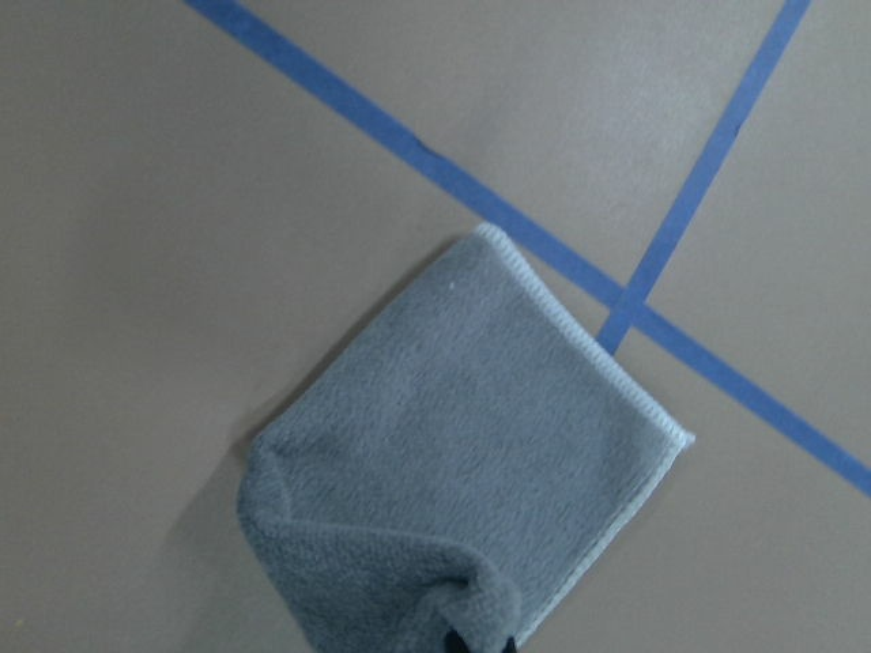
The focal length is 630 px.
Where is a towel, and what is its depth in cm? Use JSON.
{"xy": [433, 495], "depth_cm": 22.3}
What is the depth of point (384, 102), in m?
0.22
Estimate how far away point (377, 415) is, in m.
0.22
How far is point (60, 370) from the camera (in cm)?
19.8
